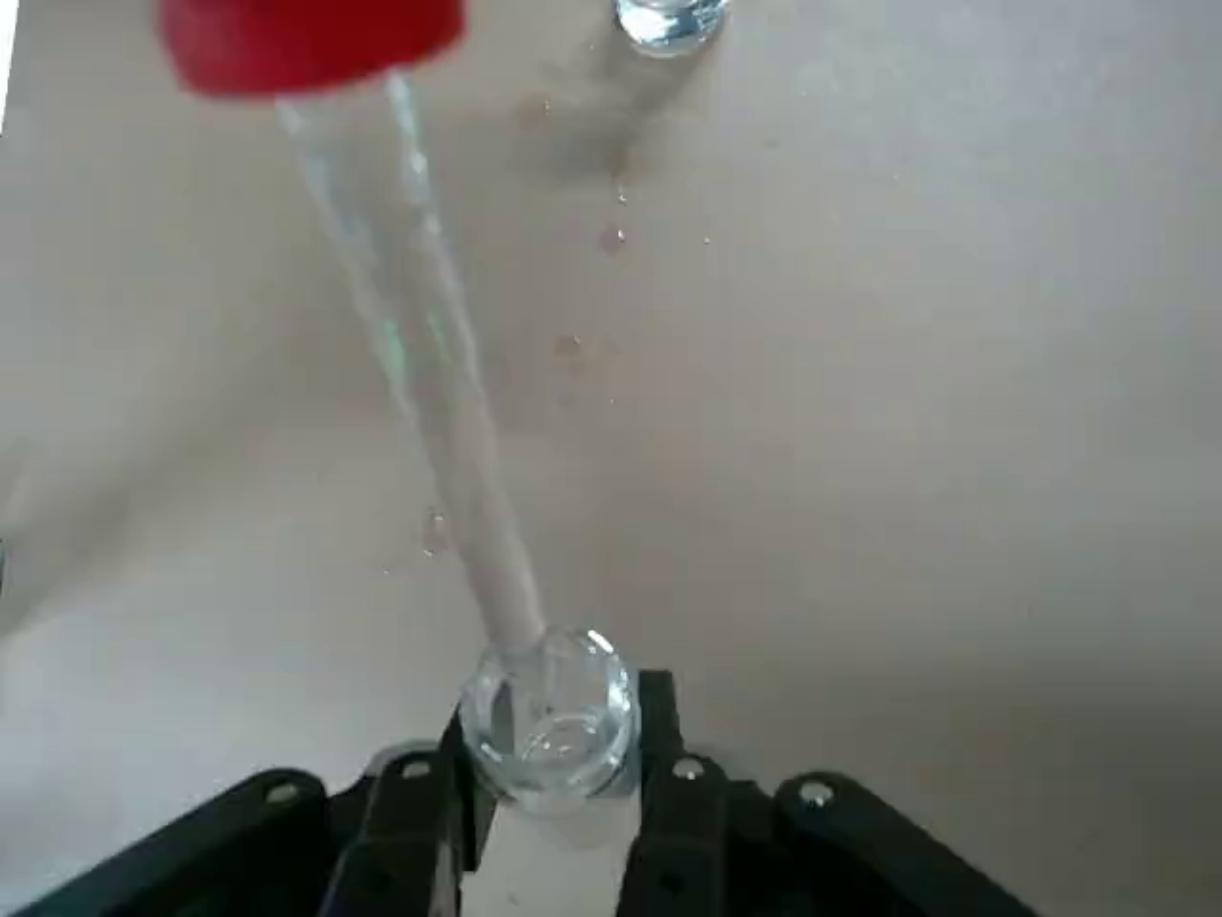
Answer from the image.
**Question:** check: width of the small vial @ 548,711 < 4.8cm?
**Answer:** yes

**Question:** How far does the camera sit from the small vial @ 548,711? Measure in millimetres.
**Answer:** 132mm

